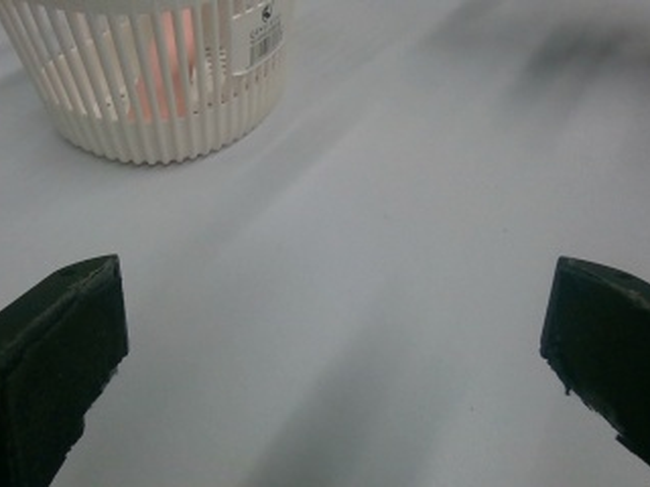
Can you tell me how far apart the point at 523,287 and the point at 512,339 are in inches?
1.22

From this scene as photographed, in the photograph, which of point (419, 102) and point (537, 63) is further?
point (537, 63)

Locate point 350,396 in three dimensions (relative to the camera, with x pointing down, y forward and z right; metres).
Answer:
(0.059, 0.169, 0.009)

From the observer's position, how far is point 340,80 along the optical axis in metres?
0.31

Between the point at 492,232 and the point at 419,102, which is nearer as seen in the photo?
the point at 492,232

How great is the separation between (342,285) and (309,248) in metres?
0.03

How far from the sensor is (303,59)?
32.7cm

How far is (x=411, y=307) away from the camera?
0.649 feet

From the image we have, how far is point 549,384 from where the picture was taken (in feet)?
0.60

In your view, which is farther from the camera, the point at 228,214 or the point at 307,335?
the point at 228,214

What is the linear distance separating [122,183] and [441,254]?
167 millimetres

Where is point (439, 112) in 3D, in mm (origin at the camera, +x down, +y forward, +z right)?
(-88, 300, 76)

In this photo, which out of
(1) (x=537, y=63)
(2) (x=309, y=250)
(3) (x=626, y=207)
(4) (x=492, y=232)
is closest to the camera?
(2) (x=309, y=250)

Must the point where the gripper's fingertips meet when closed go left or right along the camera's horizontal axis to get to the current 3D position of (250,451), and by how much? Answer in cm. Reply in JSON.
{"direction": "left", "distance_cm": 2.8}

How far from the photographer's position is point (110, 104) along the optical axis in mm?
203

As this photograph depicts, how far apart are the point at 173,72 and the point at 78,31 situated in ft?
0.13

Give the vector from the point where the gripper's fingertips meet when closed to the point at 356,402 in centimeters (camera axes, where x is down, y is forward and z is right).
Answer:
(5.4, 5.5, 0.9)

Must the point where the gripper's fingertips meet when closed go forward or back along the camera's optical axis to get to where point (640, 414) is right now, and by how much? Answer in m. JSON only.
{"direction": "back", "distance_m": 0.040}

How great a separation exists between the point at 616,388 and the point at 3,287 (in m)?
0.21

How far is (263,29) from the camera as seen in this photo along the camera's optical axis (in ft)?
0.67

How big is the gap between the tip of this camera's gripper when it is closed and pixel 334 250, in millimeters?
100

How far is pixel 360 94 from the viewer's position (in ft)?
1.00

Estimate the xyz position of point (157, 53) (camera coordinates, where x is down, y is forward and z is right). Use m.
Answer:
(-0.080, 0.180, -0.071)

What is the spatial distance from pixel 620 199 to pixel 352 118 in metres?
0.16

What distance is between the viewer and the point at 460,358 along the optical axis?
0.606 ft

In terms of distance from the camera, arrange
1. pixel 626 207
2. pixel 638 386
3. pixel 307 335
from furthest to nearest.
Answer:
pixel 626 207 > pixel 307 335 > pixel 638 386

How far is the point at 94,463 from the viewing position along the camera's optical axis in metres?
0.14
